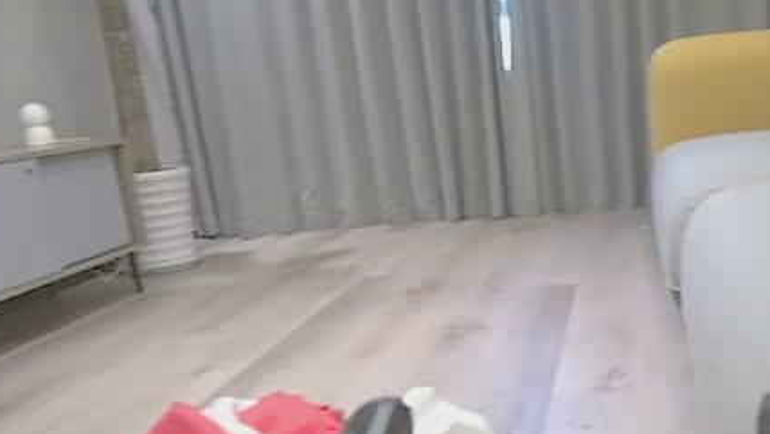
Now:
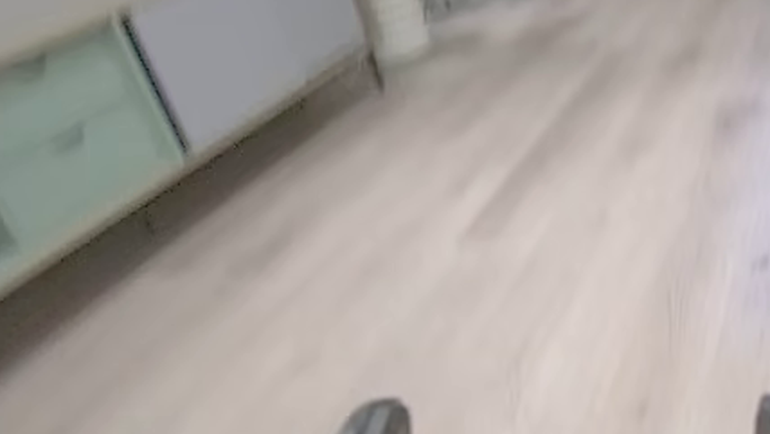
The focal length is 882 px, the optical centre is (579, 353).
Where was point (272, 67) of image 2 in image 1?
[31, 253]
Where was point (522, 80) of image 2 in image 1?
[279, 294]
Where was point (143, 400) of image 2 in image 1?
out of view
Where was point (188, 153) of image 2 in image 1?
out of view
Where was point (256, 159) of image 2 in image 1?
out of view
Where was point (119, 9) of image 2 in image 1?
out of view
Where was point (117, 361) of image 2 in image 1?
out of view
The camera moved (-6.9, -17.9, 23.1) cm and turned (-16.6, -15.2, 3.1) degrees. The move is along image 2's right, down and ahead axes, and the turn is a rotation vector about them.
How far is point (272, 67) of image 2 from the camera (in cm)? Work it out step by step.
Same point in image 1: (31, 253)
Lens distortion: too large to triangulate
Estimated depth: about 227.9 cm
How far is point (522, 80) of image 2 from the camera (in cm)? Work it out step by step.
Same point in image 1: (279, 294)
Lens distortion: small
Without the rotation = (279, 294) rotated by (16.6, 15.2, -3.1) degrees = (505, 45)
Disparity in y = 45 - 80 = -35 px
Pixels from centre = 45 - 353 = -308 px
Depth = (focal length * move down - pixels from centre * move ahead) / disparity = (882 * (-17.9) - (-308) * 23.1) / (-35) = (-15787.8 - (-7114.8)) / (-35) = -8673 / (-35) = 247.8 cm
